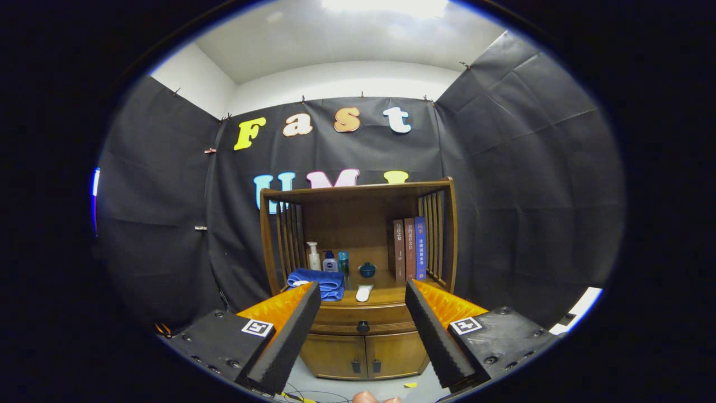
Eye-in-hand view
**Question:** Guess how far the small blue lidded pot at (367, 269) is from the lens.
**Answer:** I'd estimate 0.691 meters.

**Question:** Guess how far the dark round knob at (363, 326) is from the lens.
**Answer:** I'd estimate 0.410 meters.

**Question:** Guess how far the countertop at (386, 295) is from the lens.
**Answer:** I'd estimate 0.517 meters.

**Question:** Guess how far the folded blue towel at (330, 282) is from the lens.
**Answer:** I'd estimate 0.519 meters.

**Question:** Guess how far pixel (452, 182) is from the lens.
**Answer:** I'd estimate 0.479 meters.

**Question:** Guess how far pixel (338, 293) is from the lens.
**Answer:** I'd estimate 0.504 meters.

